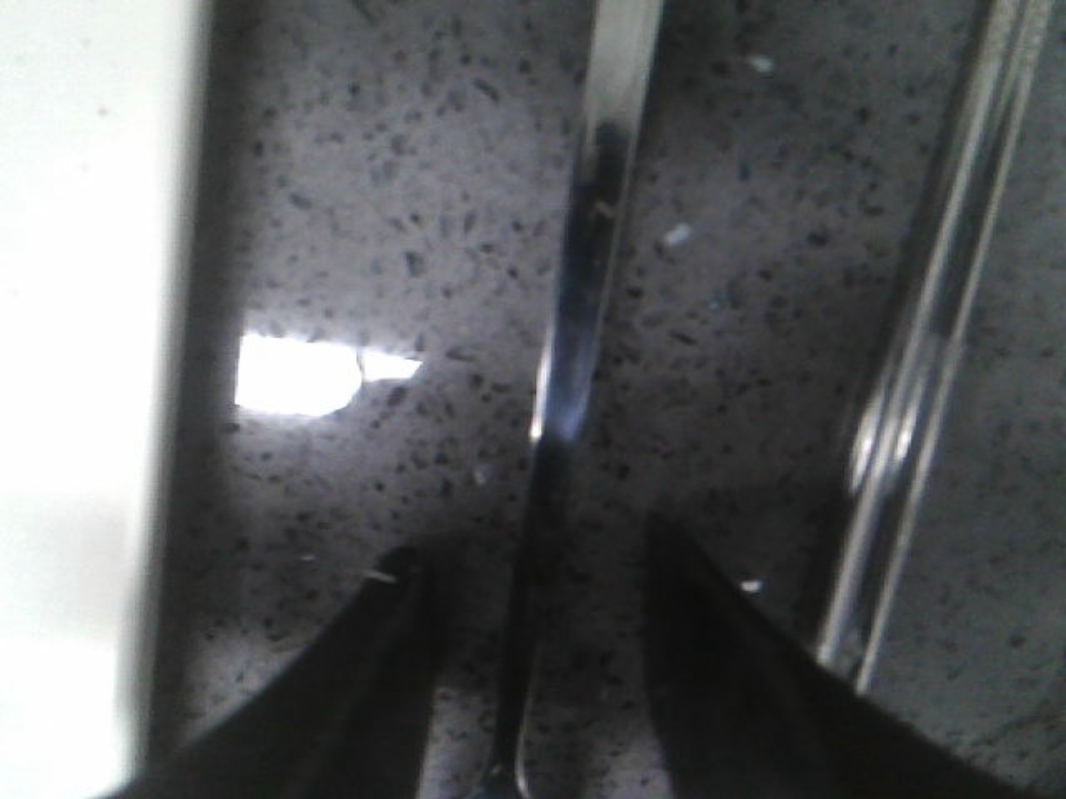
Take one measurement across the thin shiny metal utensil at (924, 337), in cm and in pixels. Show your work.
Physical span ≈ 1.0 cm
Edge pixels: (894, 329), (962, 347)
Apparent span = √((962 − 894)² + (347 − 329)²) = 70 px
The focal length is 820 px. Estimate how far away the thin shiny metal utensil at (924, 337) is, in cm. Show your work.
Distance = focal length × physical span ÷ apparent span = 820 × 1.0 ÷ 70 = 11.7 cm
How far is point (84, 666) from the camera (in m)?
0.124
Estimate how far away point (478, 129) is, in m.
0.111
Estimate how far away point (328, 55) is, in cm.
10.8
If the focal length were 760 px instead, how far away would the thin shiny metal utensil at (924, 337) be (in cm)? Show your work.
Distance = focal length × physical span ÷ apparent span = 760 × 1.0 ÷ 70 = 10.9 cm
